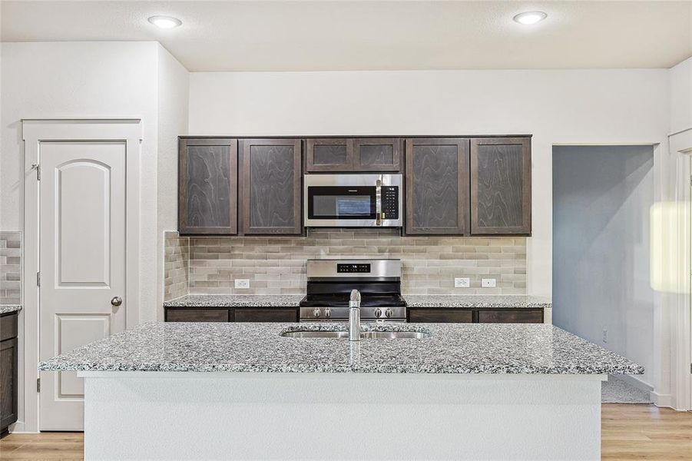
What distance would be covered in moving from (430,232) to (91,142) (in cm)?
251

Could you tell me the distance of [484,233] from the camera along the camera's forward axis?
414cm

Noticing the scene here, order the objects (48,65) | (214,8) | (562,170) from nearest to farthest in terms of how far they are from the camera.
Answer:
(214,8), (48,65), (562,170)

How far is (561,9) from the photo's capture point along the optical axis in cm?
324

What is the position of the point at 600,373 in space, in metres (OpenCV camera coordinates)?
(0.89, 0.50, 1.91)

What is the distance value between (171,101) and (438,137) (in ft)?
6.66

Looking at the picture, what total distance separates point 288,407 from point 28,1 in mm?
2772

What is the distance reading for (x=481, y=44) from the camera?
3840 millimetres

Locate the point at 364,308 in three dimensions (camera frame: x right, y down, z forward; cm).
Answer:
(13, 55, 386)

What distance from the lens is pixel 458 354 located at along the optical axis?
205 cm

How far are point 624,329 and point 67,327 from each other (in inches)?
187

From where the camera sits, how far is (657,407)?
438 cm

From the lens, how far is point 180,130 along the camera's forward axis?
4.29m

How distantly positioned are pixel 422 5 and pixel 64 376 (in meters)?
3.35

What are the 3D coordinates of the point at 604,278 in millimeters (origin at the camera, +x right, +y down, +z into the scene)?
(2617, 485, 5531)

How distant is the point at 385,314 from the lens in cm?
388

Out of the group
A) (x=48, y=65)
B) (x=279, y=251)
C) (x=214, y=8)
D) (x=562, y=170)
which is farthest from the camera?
(x=562, y=170)

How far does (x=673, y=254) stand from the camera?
14.4 ft

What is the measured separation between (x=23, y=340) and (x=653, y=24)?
184 inches

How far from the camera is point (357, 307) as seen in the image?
7.63 feet

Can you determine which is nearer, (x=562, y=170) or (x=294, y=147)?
(x=294, y=147)

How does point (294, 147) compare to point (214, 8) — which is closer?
point (214, 8)
